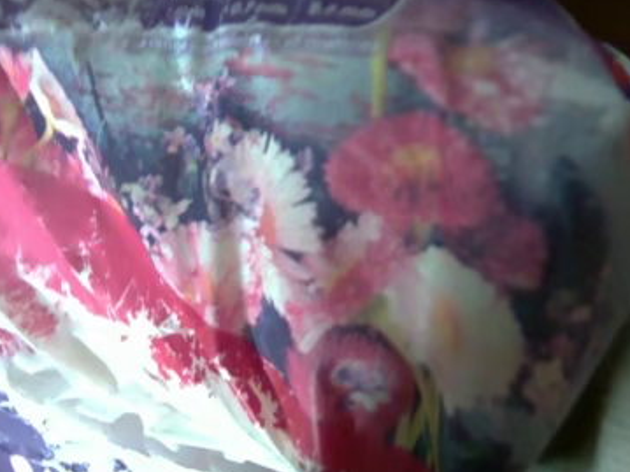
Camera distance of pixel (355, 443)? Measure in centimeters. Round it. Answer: That's 7 centimeters.
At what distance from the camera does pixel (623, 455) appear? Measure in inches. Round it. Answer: Approximately 4 inches.
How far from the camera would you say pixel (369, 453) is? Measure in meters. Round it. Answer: The camera is 0.07 meters from pixel (369, 453).
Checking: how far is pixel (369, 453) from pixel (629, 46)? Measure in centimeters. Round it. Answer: 7 centimeters
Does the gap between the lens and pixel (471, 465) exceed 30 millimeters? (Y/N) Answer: Y
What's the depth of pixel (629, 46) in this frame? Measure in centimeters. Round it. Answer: Somewhere near 8 centimeters.
